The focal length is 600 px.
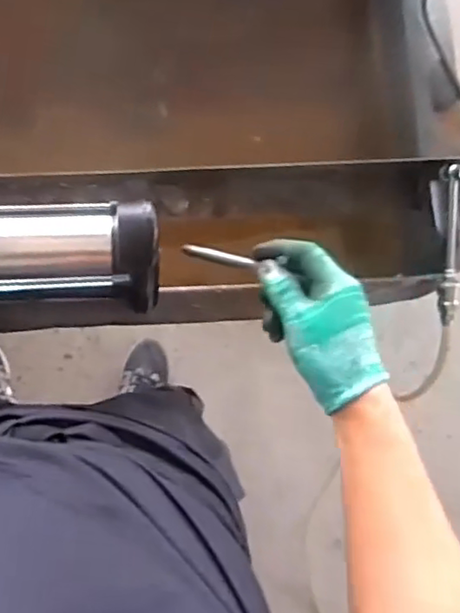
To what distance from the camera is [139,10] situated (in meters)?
0.781

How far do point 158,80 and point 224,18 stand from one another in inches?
4.84

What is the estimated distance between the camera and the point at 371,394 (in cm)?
48.6

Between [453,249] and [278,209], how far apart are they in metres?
0.192

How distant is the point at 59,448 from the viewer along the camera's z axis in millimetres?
414

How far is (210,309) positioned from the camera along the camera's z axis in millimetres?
641

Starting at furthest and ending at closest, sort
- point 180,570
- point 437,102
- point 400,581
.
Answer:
point 437,102 > point 400,581 > point 180,570

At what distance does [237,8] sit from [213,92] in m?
0.117

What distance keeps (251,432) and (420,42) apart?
953 mm

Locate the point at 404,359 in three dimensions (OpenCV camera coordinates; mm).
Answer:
(400, 115, 1517)

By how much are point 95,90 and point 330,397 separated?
0.578m

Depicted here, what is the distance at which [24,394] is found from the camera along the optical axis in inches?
52.88

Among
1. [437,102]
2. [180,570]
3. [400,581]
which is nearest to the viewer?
[180,570]

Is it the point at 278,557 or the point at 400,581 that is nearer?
the point at 400,581

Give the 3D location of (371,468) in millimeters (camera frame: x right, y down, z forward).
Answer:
(100, 115, 475)

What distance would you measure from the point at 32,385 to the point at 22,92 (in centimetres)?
73.5

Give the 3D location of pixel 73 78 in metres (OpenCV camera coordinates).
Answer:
(-0.231, -0.336, 0.829)

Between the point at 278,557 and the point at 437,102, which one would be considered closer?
the point at 437,102

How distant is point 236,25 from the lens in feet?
2.640

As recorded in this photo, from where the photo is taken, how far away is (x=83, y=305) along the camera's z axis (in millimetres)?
607

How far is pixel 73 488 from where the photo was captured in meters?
0.375

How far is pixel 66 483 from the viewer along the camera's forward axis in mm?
378
